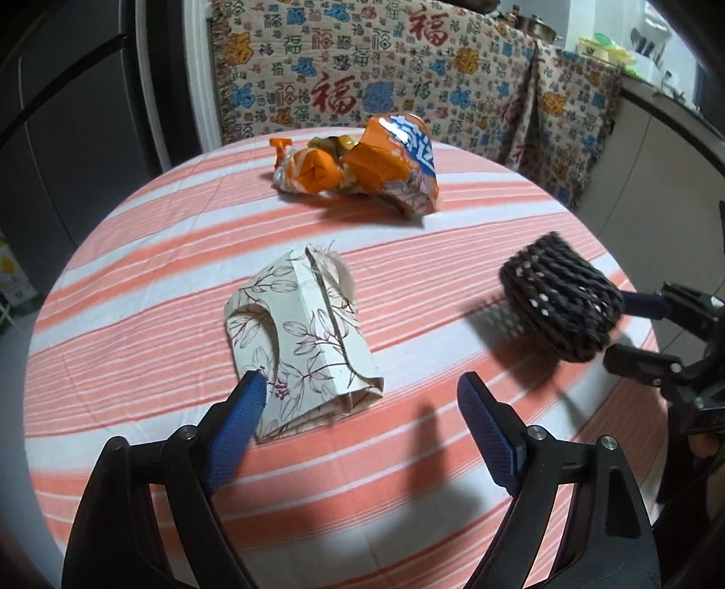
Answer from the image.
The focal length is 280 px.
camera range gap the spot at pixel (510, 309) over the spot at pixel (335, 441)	0.059 m.
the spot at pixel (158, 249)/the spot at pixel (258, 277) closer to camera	The spot at pixel (258, 277).
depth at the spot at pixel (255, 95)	0.502 m.
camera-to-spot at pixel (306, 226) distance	0.223 m.
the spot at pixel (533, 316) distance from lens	0.139 m.
